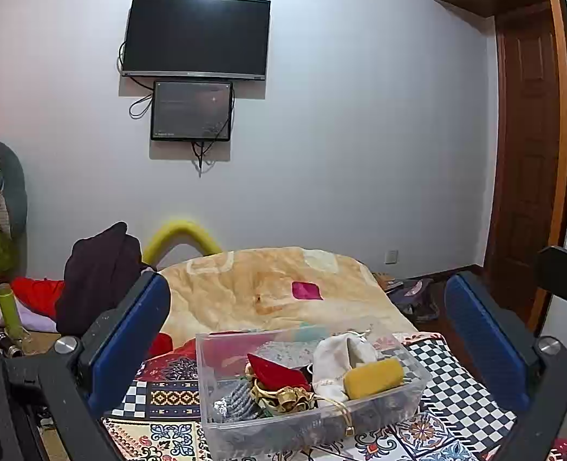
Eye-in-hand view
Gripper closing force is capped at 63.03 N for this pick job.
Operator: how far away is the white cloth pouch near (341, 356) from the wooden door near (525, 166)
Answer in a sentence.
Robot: The 3D distance between the wooden door near (525, 166) and the white cloth pouch near (341, 356) comes to 7.2 ft.
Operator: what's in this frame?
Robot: A gripper with blue-padded fingers faces a clear plastic bin of mixed items on a patterned cloth, with a blanket, two wall-mounted screens and a wooden door behind.
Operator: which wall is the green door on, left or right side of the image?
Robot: The door is brown, on the right.
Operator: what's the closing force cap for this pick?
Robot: The closing force cap is 63.03 N.
